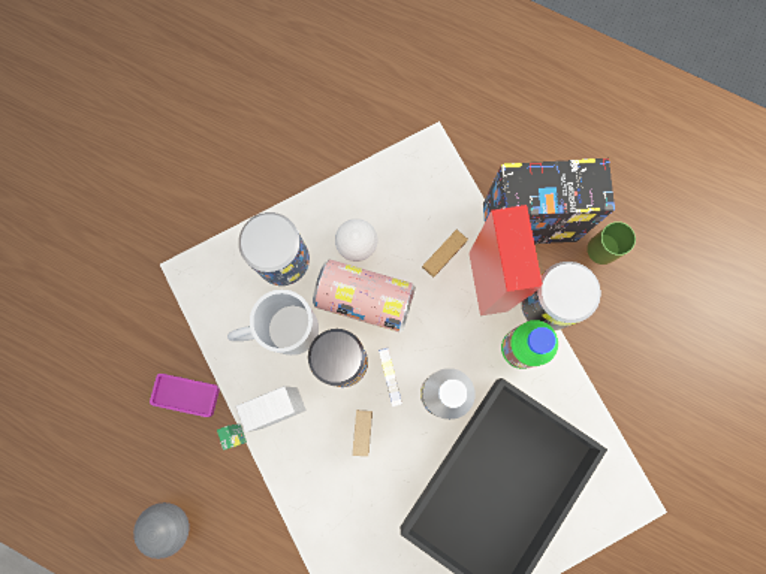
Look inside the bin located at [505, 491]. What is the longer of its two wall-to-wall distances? Approx. 21.3 centimetres.
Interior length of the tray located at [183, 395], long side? Approx. 7.6 centimetres.
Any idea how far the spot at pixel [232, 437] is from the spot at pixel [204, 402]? Approx. 9.3 centimetres.
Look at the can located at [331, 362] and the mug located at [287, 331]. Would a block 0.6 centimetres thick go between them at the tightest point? Yes.
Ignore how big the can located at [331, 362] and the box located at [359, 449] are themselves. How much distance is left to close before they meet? Approx. 3.2 centimetres.
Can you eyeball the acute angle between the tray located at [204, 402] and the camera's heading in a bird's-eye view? Approx. 74 degrees.
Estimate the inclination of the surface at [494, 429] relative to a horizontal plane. Approx. 0 degrees.
